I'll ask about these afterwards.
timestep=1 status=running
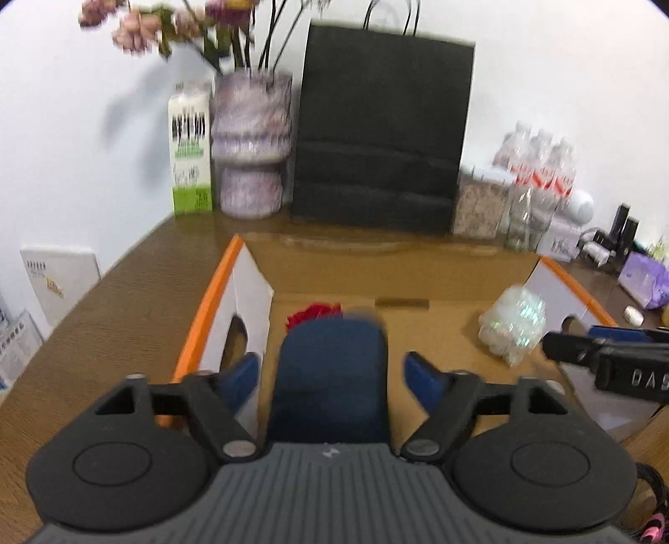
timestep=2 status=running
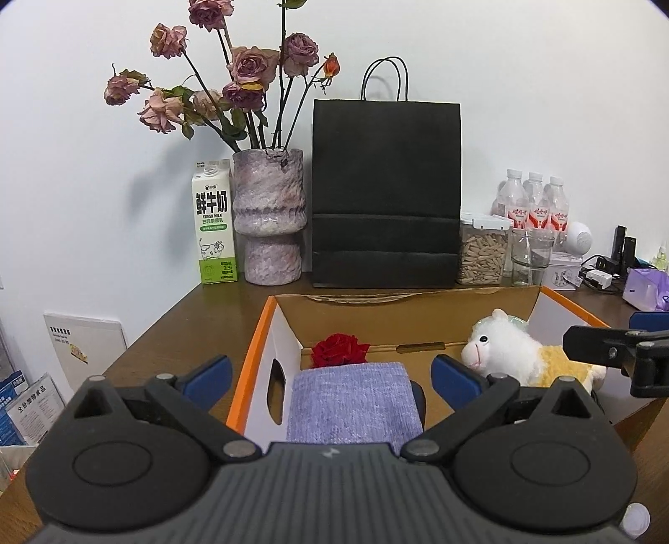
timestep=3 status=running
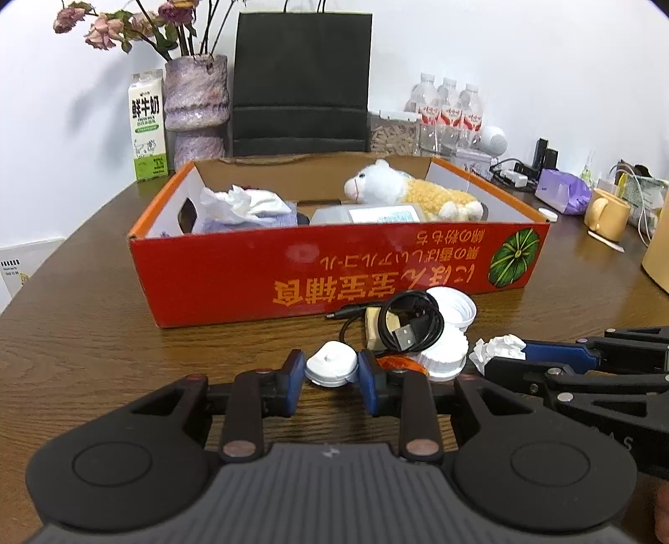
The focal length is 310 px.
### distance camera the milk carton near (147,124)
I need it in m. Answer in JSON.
{"answer_m": 0.499}

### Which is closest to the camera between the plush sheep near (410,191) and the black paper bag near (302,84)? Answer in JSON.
{"answer": "plush sheep"}

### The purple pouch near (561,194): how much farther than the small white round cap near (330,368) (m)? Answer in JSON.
{"answer_m": 0.361}

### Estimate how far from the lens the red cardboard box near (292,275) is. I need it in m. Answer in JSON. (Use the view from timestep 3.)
{"answer_m": 0.196}

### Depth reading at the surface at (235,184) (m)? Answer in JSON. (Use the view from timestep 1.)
{"answer_m": 0.481}

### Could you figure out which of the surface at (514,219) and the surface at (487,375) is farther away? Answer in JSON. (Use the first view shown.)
{"answer": "surface at (514,219)"}

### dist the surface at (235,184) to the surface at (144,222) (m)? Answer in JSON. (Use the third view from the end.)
{"answer_m": 0.322}

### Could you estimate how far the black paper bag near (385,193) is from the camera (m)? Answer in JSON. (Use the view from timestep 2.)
{"answer_m": 0.509}

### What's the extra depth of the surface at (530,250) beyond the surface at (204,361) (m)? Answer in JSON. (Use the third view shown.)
{"answer_m": 0.061}

